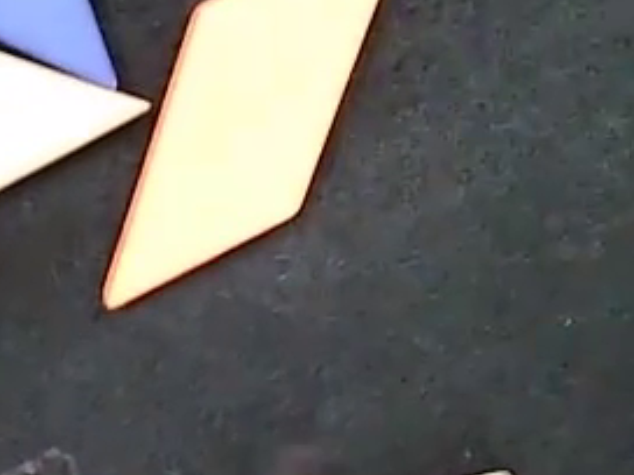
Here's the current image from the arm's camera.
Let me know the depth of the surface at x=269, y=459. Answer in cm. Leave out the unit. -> 19.3
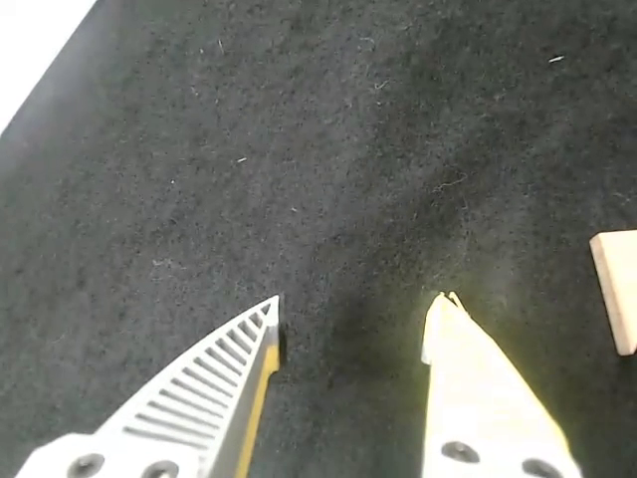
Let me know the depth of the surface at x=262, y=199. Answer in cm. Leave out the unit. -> 15.6
